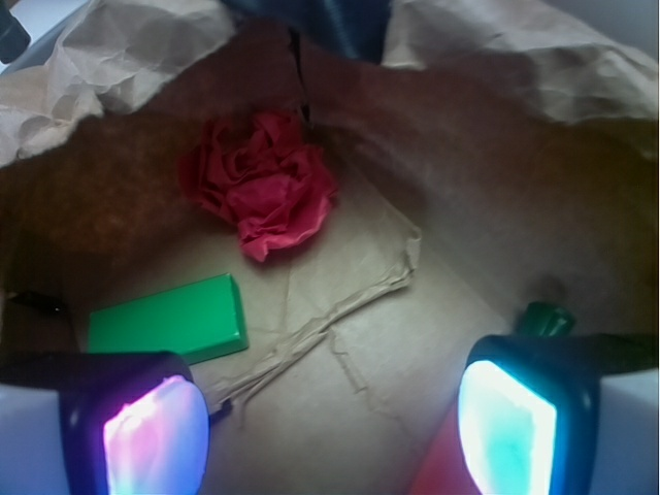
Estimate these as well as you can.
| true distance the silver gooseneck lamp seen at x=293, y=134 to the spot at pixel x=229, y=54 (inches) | Silver gooseneck lamp not found. |
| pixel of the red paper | x=263, y=185 |
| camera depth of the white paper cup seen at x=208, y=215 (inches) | No white paper cup visible. |
